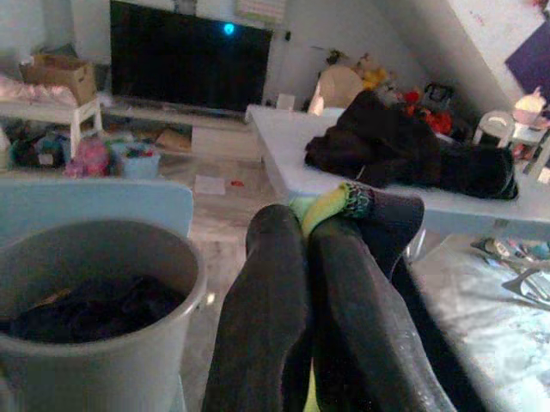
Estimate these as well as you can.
am i right that the point at (514, 231) is further from camera than the grey laundry bucket at (104, 344)
A) No B) Yes

B)

How far away from the viewer does the point at (510, 173) sit?
A) 66 mm B) 141 mm C) 303 mm D) 653 mm

D)

Say the depth of the point at (352, 216).
A) 10 mm B) 21 mm C) 43 mm D) 87 mm

D)

I'd like to know which is nearer the camera: the point at (36, 314) or the point at (157, 287).
A) the point at (157, 287) B) the point at (36, 314)

B)

